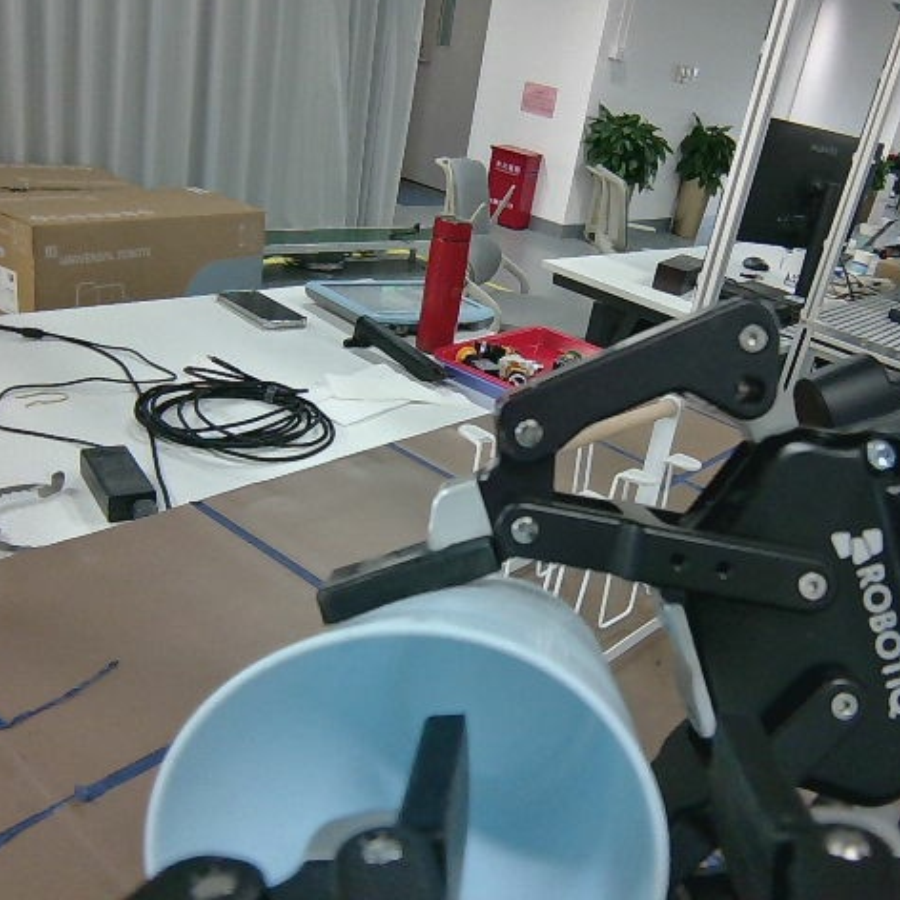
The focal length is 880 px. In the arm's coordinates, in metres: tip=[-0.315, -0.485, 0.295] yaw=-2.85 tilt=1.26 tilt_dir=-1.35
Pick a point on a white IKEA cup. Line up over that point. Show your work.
White IKEA cup: at (300, 746)
Spot straight below the gripper: (605, 762)
Offset right in the image ≈ -0.059 m
Offset up in the image ≈ 0.030 m
Image right, in the arm's axes = (cos(yaw), sin(yaw)) = (cos(-2.85), sin(-2.85)) = (-0.958, -0.287)
Image up, in the arm's axes = (-sin(yaw), cos(yaw)) = (0.287, -0.958)
Move = offset right × image right + offset up × image up = -0.059 × (-0.958, -0.287) + 0.030 × (0.287, -0.958) = (0.065, -0.012) m
Goal = tip + move = (-0.315, -0.485) + (0.065, -0.012) = (-0.250, -0.497) m
Distance to move = √(0.065² + (-0.012)²) = 0.066 m
Lined up already (within 0.02 m)? 0.066 ≥ 0.02, so no
